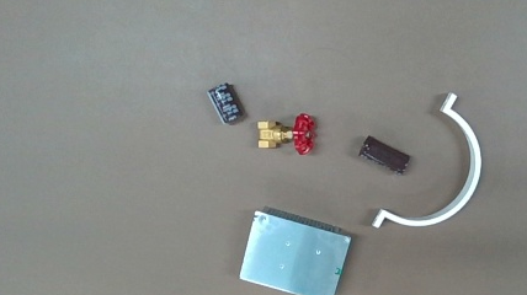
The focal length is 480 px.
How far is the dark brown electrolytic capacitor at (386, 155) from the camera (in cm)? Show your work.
Physical size ≈ 6.3 cm
Opposite edges: (364, 145), (407, 166)
Size in the image = sqrt((407 - 364)^2 + (166 - 145)^2) = 48 px
Depth = focal length * physical size / size in the image = 480 * 6.3 / 48 = 63.0 cm
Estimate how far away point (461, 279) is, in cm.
67.0
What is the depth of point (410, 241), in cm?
66.2
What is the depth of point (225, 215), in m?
0.669
